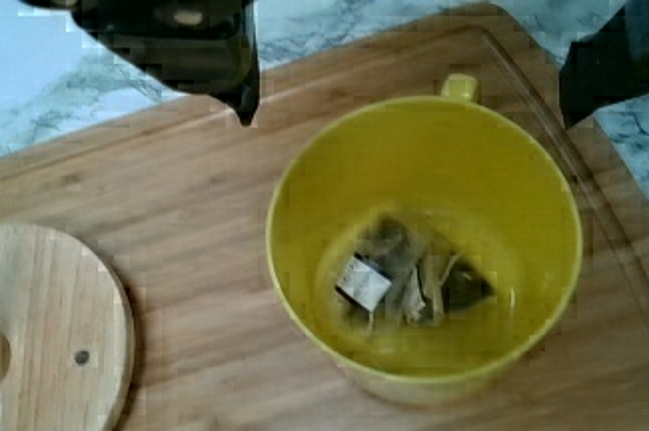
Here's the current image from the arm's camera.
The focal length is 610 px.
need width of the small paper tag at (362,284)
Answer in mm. Approximately 20 millimeters.
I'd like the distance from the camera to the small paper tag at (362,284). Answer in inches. About 10 inches from the camera.
